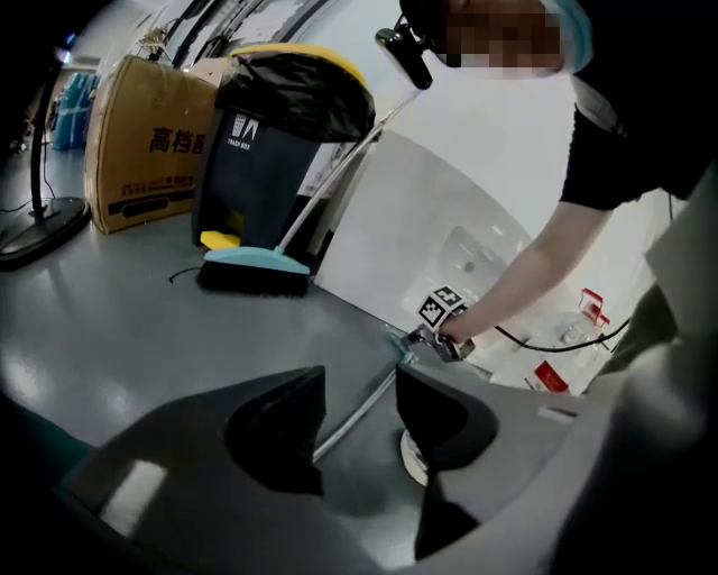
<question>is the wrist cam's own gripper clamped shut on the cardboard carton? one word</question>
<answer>No</answer>
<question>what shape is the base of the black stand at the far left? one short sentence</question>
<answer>The base is a round, flat disc.</answer>
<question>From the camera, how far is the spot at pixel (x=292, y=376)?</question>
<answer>7.0 centimeters</answer>
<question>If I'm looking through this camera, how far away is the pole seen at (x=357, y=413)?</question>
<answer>28.0 centimeters</answer>
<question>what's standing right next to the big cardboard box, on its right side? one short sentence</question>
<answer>A dark trash bin with a black liner bag is next to the box.</answer>
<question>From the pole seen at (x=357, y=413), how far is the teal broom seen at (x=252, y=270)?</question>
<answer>38.5 centimeters</answer>
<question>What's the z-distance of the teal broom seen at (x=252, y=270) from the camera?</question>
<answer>36.0 centimeters</answer>
